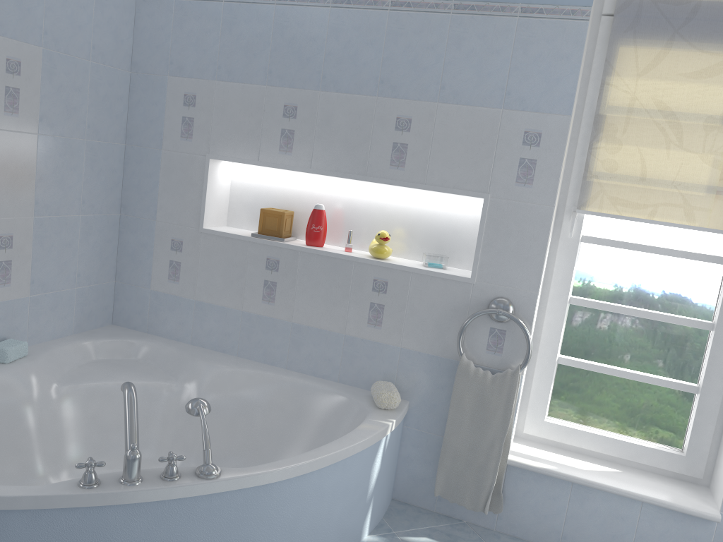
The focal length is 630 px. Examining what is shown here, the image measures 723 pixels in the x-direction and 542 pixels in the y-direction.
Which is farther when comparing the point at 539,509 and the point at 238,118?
the point at 238,118

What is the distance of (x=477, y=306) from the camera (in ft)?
8.15

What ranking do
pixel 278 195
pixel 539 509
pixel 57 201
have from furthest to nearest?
pixel 278 195 → pixel 57 201 → pixel 539 509

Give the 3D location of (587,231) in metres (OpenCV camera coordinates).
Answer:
(0.90, -0.16, 2.51)

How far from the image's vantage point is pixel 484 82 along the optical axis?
7.82ft

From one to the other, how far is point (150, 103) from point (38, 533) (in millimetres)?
1938

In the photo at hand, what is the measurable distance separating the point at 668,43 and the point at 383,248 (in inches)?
52.1

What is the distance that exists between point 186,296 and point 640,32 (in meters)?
2.21

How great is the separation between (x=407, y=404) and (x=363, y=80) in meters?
1.34

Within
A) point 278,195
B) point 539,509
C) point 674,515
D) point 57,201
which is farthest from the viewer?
point 278,195

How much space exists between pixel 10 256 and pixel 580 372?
7.68 feet

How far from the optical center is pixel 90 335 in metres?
2.90

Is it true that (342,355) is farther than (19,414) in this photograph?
Yes

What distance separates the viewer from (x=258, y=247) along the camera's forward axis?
9.15 ft

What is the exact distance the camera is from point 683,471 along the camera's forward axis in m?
2.47

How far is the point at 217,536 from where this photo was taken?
1.84 meters

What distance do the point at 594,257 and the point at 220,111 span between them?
1.71 m

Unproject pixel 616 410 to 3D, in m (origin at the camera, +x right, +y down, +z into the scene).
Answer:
(1.04, 0.57, 2.54)

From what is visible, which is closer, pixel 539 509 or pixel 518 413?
pixel 539 509

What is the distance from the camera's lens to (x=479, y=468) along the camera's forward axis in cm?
247

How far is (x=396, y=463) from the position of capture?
264 cm

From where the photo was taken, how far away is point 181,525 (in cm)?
177

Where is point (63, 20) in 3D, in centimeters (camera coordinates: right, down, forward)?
(-120, -101, 252)
